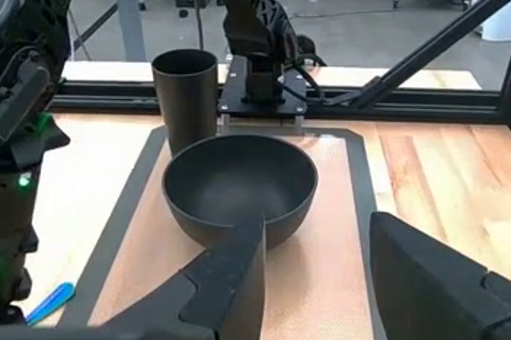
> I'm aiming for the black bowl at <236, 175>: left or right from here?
Left.
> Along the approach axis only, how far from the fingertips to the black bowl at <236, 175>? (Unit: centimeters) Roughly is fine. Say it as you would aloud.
Thirty-nine centimetres.
